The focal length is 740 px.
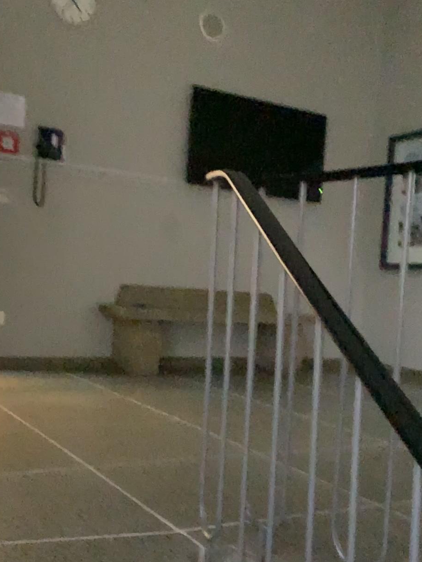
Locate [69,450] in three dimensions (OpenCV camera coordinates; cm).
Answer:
(-51, 62, 269)

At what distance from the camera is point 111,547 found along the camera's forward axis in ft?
5.72

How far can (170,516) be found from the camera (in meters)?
2.02

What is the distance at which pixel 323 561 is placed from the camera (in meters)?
1.89

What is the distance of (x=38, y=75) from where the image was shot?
5078mm

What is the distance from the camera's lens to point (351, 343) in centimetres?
105

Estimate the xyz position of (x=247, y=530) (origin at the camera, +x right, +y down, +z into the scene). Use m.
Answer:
(0.09, 0.65, 1.89)

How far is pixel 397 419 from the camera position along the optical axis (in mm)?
958

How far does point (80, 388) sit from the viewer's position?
418cm

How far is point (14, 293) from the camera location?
16.5 ft

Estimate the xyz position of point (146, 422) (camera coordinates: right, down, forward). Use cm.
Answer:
(-29, 64, 332)

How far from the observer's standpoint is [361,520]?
2047 millimetres
